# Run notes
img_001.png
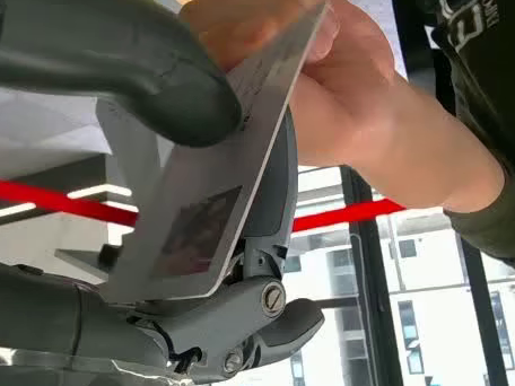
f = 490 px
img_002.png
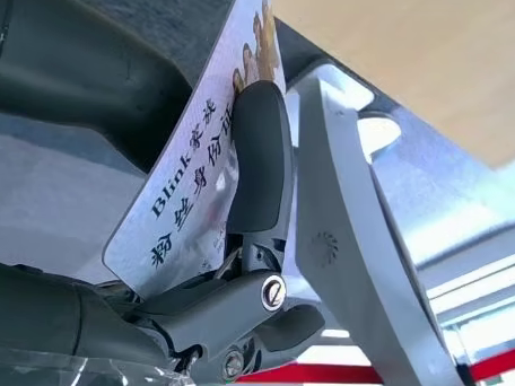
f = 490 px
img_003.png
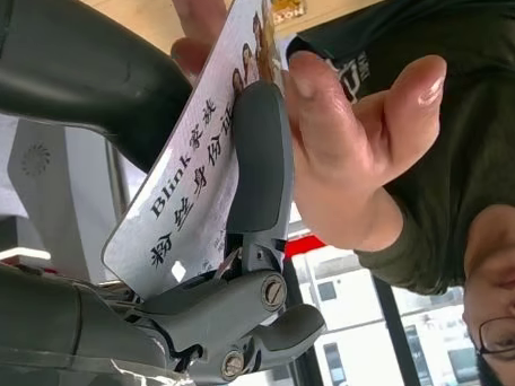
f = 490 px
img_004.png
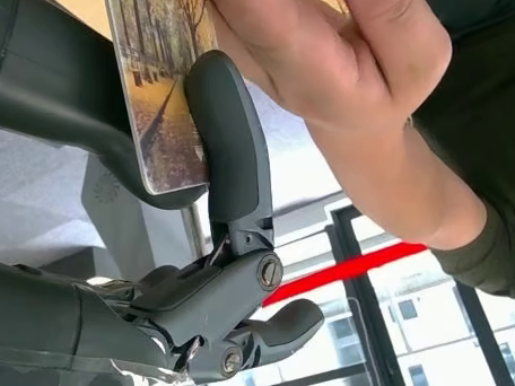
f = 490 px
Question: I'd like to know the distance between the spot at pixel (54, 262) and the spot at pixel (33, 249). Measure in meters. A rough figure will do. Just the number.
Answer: 0.3

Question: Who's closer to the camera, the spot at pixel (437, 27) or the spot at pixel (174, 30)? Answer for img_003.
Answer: spot at pixel (174, 30)

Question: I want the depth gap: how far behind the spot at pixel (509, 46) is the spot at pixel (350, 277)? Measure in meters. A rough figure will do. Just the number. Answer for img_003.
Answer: 2.7

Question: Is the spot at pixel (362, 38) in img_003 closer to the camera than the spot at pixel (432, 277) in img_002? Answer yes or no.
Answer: yes

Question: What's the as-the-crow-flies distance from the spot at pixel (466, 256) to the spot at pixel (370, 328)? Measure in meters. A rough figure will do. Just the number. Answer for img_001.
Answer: 0.8

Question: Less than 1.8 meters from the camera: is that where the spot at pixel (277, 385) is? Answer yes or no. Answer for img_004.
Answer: no

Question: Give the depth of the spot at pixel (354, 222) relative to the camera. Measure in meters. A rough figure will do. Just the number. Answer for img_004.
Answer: 3.7

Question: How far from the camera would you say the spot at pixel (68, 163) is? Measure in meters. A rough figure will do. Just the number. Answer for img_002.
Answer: 1.6

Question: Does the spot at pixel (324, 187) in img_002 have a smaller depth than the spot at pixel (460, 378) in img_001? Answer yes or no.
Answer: yes

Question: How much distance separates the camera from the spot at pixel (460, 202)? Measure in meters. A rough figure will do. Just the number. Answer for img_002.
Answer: 2.6

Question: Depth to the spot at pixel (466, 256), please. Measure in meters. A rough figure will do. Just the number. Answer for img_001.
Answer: 3.3

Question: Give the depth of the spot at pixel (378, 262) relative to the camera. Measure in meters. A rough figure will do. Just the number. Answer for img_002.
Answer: 1.2

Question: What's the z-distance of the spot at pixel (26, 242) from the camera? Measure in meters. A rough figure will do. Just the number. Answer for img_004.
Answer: 2.8

